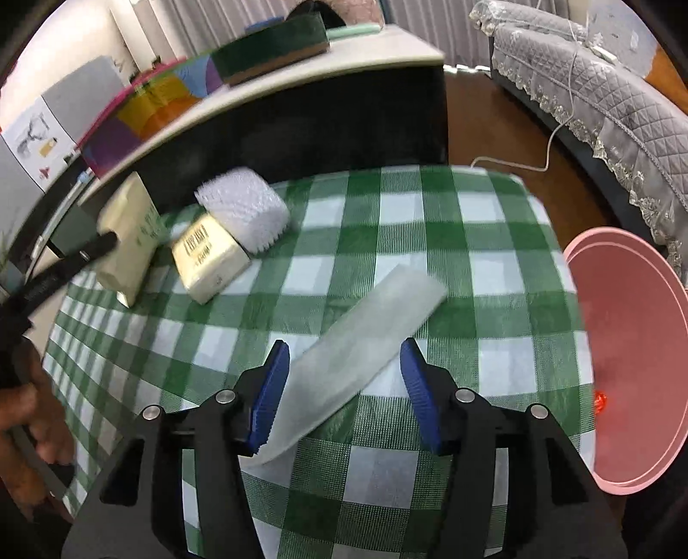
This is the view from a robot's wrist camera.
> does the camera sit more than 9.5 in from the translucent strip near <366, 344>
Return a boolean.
false
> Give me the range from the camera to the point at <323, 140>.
approx. 7.8 in
